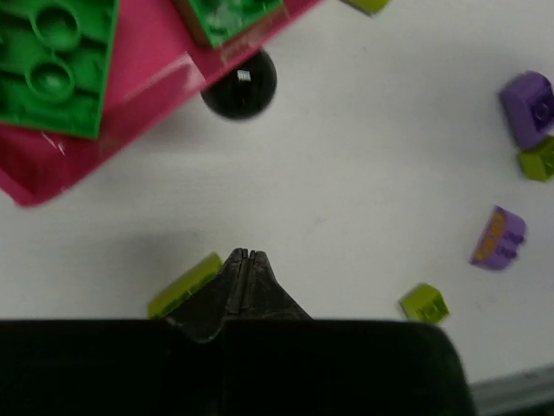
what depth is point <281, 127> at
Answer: 10.8 inches
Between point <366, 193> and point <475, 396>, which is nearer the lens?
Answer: point <366, 193>
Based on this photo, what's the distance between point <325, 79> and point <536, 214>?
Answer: 11.0 inches
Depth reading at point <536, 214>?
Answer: 15.4 inches
